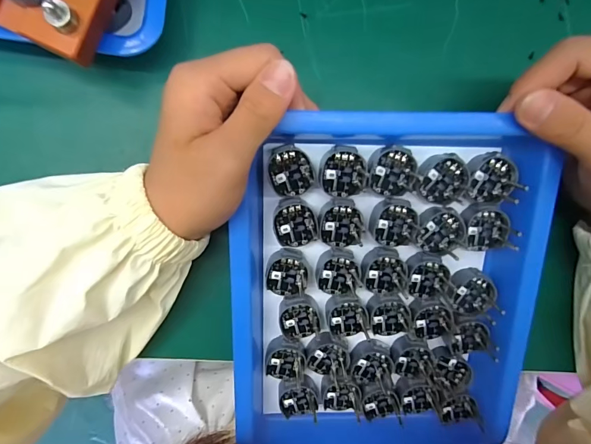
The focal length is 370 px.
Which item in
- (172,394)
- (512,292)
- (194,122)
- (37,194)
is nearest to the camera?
(194,122)

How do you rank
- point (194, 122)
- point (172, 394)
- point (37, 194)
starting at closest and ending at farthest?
point (194, 122) → point (37, 194) → point (172, 394)

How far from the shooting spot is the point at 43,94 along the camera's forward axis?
0.751 ft

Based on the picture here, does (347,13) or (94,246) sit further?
(347,13)

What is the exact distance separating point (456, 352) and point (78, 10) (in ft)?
0.95

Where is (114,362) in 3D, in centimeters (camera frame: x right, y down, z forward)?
(-10.7, 8.3, 21.5)

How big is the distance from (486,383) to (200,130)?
234mm

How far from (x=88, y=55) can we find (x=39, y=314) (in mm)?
131

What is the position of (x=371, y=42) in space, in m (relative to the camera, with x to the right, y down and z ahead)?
(0.048, -0.114, 0.232)

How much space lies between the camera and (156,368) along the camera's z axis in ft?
1.27

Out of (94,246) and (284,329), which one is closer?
(94,246)

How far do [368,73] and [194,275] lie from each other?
0.17m

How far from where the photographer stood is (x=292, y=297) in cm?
22.2

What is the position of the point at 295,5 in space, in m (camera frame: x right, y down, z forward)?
(0.000, -0.135, 0.227)

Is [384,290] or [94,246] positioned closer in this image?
[94,246]

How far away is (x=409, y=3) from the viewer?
233mm

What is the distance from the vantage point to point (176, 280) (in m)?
0.21

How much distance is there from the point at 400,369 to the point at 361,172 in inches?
5.20

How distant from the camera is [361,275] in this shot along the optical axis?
220mm

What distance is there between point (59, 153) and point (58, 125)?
1.8cm

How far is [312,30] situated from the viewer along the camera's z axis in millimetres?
230

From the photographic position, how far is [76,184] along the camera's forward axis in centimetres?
19.4

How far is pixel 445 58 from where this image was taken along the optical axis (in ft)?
0.77
